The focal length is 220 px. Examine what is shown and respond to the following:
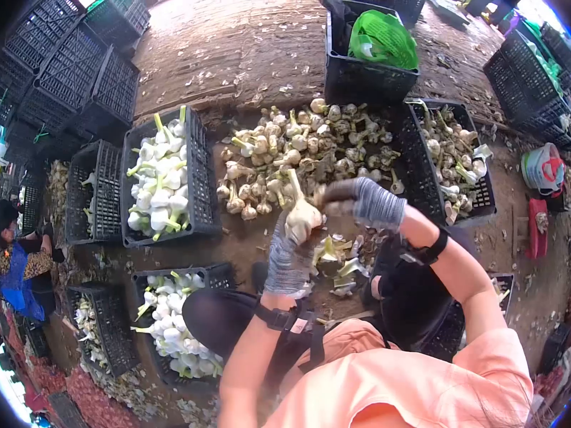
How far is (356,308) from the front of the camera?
2.491 ft

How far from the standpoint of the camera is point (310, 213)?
323 millimetres

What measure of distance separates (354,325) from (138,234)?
0.73 meters

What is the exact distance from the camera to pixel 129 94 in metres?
0.82

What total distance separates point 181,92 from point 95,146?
490mm

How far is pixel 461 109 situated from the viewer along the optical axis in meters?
0.61

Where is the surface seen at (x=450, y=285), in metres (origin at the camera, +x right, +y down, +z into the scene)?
(0.280, 0.120, 0.279)

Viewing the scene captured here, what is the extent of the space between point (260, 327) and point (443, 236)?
319 millimetres

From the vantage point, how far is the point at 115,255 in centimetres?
87.5

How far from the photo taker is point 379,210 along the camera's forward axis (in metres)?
0.28

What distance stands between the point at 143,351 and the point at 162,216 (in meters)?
0.83

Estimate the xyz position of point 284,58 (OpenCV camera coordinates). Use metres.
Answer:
(-0.007, -0.687, 0.794)

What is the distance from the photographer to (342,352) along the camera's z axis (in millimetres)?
408

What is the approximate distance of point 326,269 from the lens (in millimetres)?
764

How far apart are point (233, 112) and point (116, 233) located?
2.498 feet

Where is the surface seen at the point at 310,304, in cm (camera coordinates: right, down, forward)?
(9.5, 34.0, 77.2)

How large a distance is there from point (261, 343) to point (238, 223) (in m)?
0.58

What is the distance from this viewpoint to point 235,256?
81.0 cm
